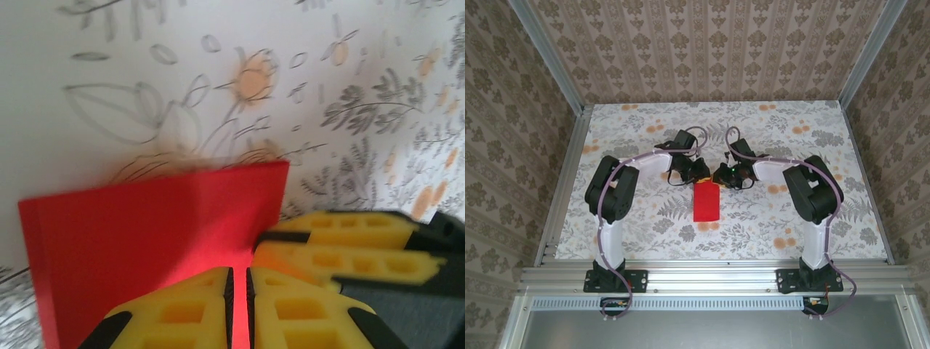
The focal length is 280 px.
[request] Compute the depth of the surface at x=62, y=38 in camera coordinates. Reply in plain English.
[reply] The scene depth at the surface at x=62, y=38 is 6.4 cm.
[request] Which one is closer up, the red paper seen at x=145, y=240 or the surface at x=452, y=127? Reply in plain English.
[reply] Of the surface at x=452, y=127 and the red paper seen at x=145, y=240, the one nearer the lens is the red paper seen at x=145, y=240.
[request] I'd like the distance from the camera to the surface at x=25, y=120. Reply in plain English.
[reply] From the lens, the surface at x=25, y=120 is about 6.5 cm away.
[request] How far back from the lens is the surface at x=356, y=128? Reply in plain English.
[reply] Relative to the camera, the surface at x=356, y=128 sits at a depth of 15.1 cm.
